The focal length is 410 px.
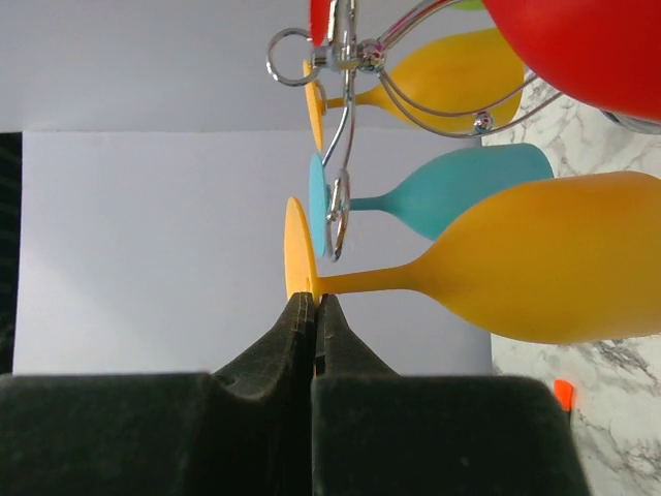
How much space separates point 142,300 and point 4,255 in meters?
2.01

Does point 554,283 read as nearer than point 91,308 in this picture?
Yes

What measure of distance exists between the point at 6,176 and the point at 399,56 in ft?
8.26

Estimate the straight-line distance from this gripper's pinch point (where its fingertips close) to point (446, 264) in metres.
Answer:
0.06

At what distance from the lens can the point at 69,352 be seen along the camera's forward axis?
77.3cm

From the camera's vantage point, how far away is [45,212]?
2.620 ft

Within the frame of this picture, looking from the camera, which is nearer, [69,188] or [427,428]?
[427,428]

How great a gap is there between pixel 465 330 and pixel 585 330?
0.68m

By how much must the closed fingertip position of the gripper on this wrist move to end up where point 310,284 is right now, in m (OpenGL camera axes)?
(-0.003, 0.007, -0.004)

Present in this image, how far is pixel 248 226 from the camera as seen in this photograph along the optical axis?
0.82 m

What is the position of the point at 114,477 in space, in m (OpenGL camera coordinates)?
(-0.016, -0.016, -0.028)

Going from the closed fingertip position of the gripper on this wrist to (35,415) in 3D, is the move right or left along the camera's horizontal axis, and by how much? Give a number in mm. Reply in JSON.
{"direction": "left", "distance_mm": 17}

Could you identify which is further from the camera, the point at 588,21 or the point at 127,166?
the point at 127,166

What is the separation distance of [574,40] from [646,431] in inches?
17.44

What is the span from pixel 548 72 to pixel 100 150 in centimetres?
87.3

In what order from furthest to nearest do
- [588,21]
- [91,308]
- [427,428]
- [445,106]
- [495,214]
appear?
[91,308] → [445,106] → [495,214] → [588,21] → [427,428]

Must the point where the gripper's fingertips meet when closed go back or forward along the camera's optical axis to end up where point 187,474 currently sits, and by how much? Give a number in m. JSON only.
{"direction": "back", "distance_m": 0.117}

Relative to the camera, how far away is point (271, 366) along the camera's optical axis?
0.08m

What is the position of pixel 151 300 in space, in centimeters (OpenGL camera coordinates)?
(-35.8, -9.7, -79.2)

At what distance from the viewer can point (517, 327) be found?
16.7 cm

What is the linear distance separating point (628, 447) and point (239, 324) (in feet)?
2.05

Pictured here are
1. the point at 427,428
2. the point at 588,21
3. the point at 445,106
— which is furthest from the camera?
the point at 445,106

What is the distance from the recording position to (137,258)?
0.80 m

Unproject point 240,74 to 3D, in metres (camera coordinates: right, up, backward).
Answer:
(-0.151, 0.284, -0.651)

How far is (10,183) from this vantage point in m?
2.22

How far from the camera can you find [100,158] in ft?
2.67

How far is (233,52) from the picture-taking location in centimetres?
59.4
